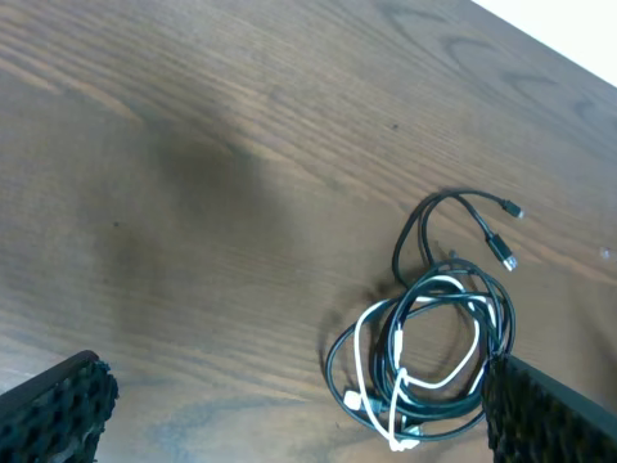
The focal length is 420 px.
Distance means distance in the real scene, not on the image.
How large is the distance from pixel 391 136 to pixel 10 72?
0.33 m

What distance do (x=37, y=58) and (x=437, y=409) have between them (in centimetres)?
41.4

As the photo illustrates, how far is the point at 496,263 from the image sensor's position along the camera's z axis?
44.4 cm

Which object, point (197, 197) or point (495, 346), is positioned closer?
point (197, 197)

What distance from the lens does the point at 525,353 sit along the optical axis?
424mm

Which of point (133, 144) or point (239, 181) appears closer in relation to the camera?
point (133, 144)

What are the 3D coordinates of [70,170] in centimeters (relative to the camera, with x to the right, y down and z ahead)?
(-17.0, -4.3, 29.1)

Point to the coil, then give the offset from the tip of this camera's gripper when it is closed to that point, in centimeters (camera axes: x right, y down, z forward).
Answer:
(429, 347), offset (11.2, 7.1, 28.3)

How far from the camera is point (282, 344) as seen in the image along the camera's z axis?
32.1cm

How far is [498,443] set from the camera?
3.55 inches

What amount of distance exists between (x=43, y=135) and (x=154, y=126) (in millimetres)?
78

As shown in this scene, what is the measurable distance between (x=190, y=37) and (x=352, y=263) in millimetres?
244

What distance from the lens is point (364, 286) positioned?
0.37 meters

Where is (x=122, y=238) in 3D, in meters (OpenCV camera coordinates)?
(-0.132, 0.005, 0.293)

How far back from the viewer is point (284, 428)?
304mm

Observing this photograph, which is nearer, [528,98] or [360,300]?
[360,300]

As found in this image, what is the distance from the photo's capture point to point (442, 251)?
1.367 ft

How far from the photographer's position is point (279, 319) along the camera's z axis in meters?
0.33
